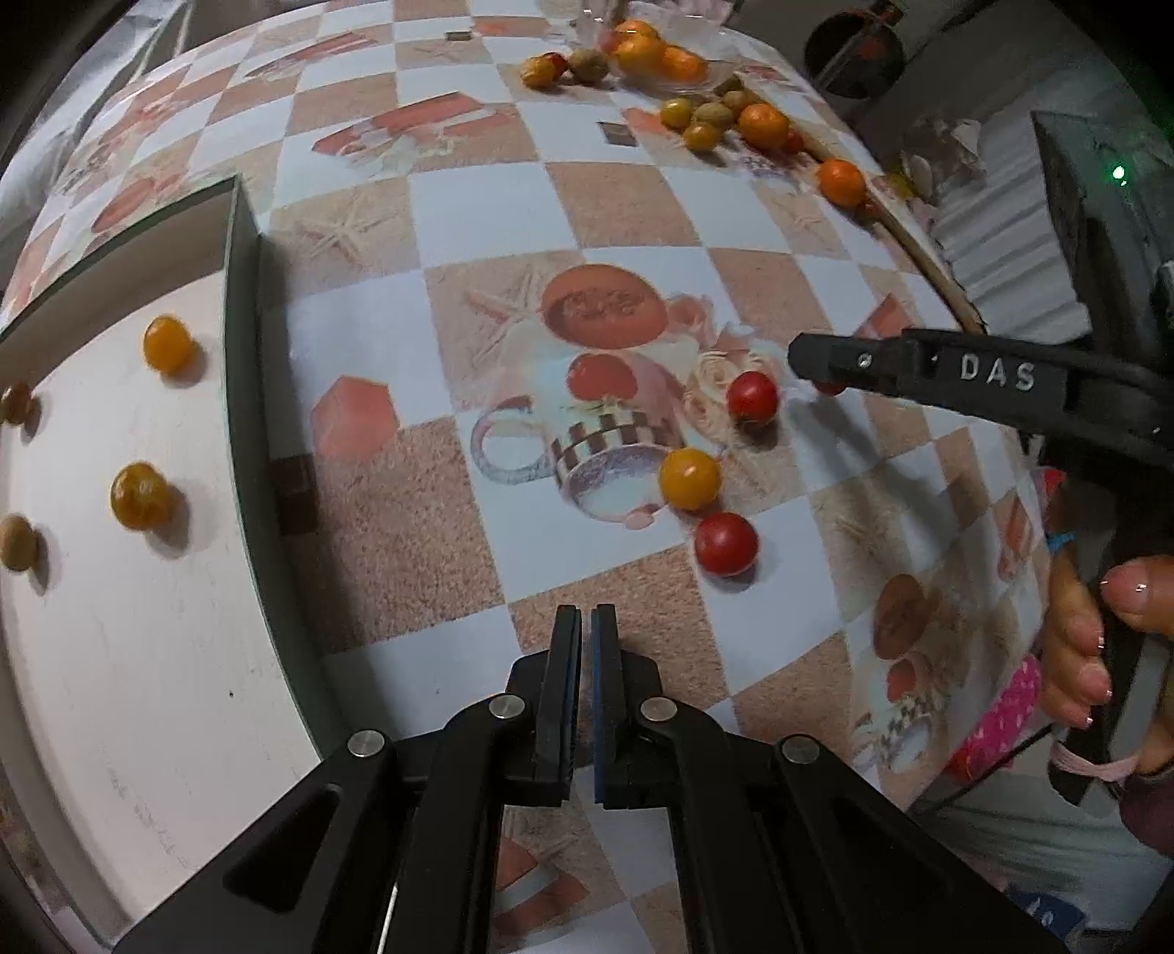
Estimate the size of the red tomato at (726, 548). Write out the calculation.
True span ~ 2.2 cm
Opposite edges: (726, 511), (726, 577)
Apparent span = 577 - 511 = 66 px
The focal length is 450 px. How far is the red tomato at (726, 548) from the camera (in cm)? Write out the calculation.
Depth = focal length * true span / apparent span = 450 * 2.2 / 66 = 15.0 cm
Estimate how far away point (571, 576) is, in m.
0.146
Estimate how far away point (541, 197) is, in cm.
17.2
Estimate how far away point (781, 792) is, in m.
0.060
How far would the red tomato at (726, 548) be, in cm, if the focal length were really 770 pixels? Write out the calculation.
Depth = focal length * true span / apparent span = 770 * 2.2 / 66 = 25.7 cm
